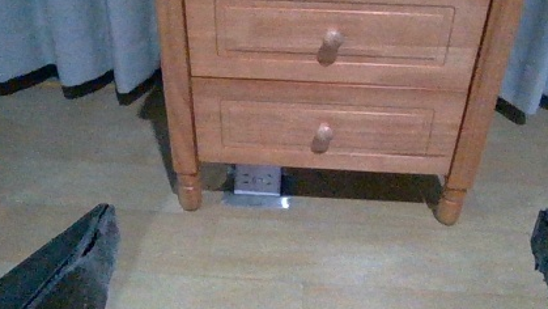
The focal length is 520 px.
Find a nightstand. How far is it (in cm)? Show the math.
Position in the image: (339, 1)
Endpoints: (158, 25), (510, 44)
Span in the image = √((510 - 158)² + (44 - 25)²) = 353 px
Real span ≈ 41.7 cm
Depth = focal length × real span / span in the image = 520 × 41.7 / 353 = 61.4 cm
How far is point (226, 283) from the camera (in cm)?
72.6
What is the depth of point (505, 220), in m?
0.829
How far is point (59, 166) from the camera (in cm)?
94.4
